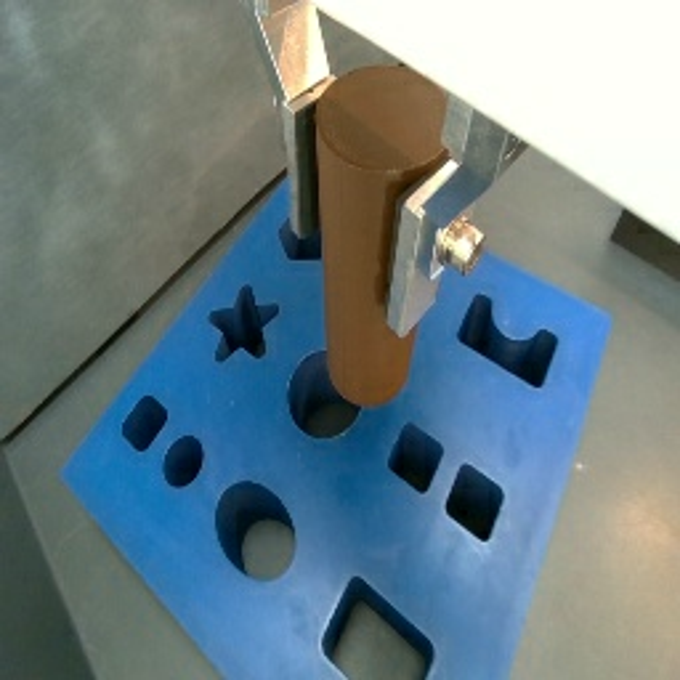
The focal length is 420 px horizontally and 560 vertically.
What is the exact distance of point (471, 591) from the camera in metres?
0.186

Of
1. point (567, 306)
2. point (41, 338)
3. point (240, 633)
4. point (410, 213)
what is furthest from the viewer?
point (41, 338)

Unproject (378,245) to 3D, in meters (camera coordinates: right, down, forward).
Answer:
(0.015, -0.024, 0.136)

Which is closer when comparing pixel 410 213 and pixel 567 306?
pixel 410 213

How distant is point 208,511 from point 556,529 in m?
0.197

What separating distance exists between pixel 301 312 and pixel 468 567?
0.470 ft

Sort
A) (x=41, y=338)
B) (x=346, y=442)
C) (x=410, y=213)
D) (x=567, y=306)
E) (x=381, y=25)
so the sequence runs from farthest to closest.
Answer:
(x=41, y=338)
(x=567, y=306)
(x=346, y=442)
(x=410, y=213)
(x=381, y=25)

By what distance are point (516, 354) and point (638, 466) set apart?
0.306ft

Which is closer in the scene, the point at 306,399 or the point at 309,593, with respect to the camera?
the point at 309,593

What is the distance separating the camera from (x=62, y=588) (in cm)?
25.3

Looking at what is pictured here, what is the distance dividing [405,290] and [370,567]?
11.2cm

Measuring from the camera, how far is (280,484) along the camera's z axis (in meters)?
0.216

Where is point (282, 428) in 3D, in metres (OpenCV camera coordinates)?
(-0.027, 0.036, 0.230)

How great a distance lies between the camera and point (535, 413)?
0.220m

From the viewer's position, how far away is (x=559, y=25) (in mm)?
60

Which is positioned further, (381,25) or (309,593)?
(309,593)

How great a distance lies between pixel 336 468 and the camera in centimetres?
21.7

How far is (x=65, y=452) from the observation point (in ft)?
0.966

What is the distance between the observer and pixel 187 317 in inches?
10.66

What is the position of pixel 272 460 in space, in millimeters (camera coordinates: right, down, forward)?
(-32, 47, 222)

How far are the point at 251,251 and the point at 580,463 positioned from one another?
0.238 meters

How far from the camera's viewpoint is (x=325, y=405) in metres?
0.284

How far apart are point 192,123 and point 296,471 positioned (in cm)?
25.3
